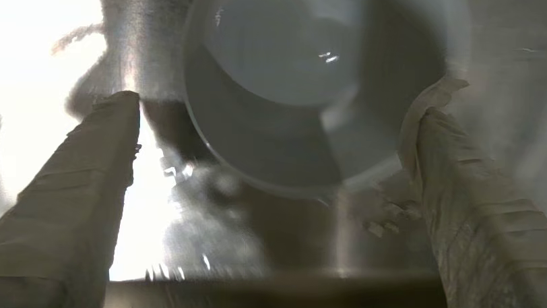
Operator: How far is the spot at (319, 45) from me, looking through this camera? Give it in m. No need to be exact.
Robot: 0.23 m
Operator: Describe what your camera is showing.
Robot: A round, pale, translucent bowl-like object sits on a shiny metal surface, between two tape-wrapped gripper fingers.
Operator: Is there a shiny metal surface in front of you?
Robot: Yes, there is a shiny metal surface reflecting bright light.
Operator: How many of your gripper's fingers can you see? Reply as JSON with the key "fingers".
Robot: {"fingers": 2}
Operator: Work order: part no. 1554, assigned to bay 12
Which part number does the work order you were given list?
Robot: Part no. 1554
